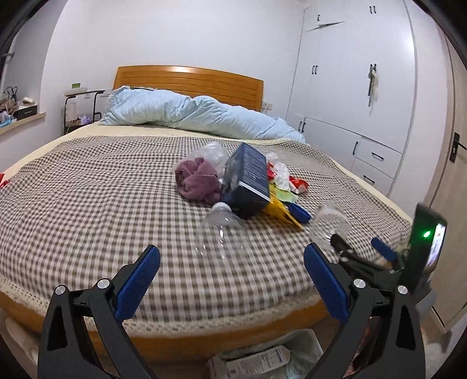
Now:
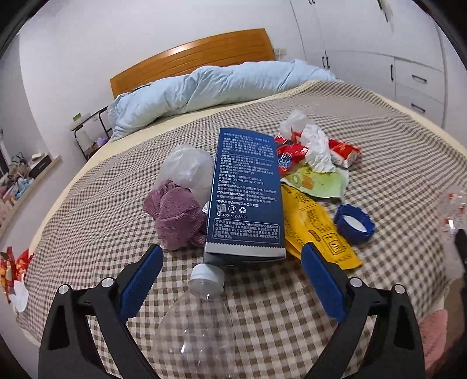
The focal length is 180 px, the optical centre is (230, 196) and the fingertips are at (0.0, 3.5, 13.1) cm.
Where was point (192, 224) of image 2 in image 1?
[213, 185]
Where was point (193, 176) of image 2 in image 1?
[218, 161]
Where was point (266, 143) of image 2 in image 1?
[262, 158]
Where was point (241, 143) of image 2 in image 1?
[252, 152]
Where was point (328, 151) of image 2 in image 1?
[288, 180]
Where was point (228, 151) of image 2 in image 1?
[247, 153]
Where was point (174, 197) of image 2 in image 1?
[208, 166]
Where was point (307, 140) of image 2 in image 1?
[276, 170]
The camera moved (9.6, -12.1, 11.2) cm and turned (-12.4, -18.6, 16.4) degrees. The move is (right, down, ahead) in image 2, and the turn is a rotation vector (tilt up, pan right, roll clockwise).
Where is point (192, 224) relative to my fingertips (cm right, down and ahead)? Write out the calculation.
Match in image 1: (213, 185)
Lens distortion: small
Corrected for the turn = (213, 185) rotated by (12.4, 18.6, -16.4) degrees = (264, 141)
Disparity in y = 141 - 224 = -83 px
Pixels from centre = 141 - 196 = -55 px
Depth = (focal length × move down - pixels from centre × move ahead) / disparity = (180 × (-12.1) - (-55) × 11.2) / (-83) = (-2178 - (-616)) / (-83) = -1562 / (-83) = 18.8 cm
Right of the camera ≈ -4.1 cm
Down from the camera ≈ 3.0 cm
From the fingertips = (right, down, depth) - fingertips = (-4.1, 3.0, 18.8) - (0.0, 3.5, 13.1) = (-4.1, -0.5, 5.7) cm
Would closing now pinch that exact spot? no
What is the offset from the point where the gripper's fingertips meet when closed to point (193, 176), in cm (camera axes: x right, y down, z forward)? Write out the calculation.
Match in image 1: (218, 161)
Lens distortion: small
Corrected for the turn = (218, 161) rotated by (12.4, 18.6, -16.4) degrees = (262, 114)
Disparity in x = 262 - 193 = 69 px
Pixels from centre = 262 - 230 = 32 px
Depth = (focal length × move right - pixels from centre × move ahead) / disparity = (180 × 9.6 - 32 × 11.2) / 69 = (1728 - 358.4) / 69 = 1369.6 / 69 = 19.8 cm
Right of the camera = (x - centre x) × depth / focal length = (193 - 230) × 19.8 / 180 = -4.1 cm
Down from the camera = (y - centre y) × depth / focal length = (176 - 196) × 19.8 / 180 = -2.2 cm
From the fingertips = (right, down, depth) - fingertips = (-4.1, -2.2, 19.8) - (0.0, 3.5, 13.1) = (-4.1, -5.7, 6.7) cm
Would closing now pinch that exact spot? no
